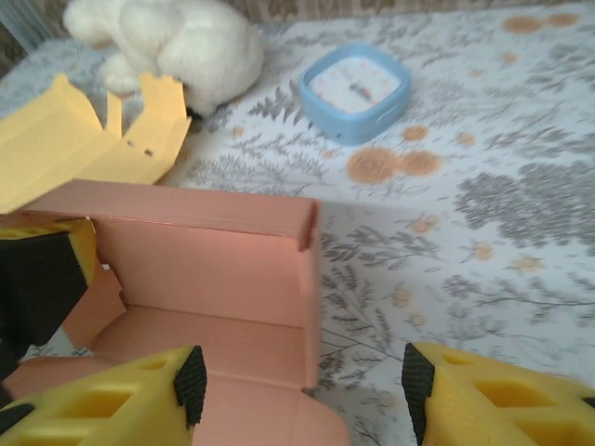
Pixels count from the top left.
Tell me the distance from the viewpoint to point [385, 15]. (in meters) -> 0.504 m.
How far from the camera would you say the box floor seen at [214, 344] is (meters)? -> 0.233 m.
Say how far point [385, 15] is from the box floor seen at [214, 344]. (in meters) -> 0.490 m.
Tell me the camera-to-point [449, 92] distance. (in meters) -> 0.367 m.
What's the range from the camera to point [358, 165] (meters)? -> 0.333 m.
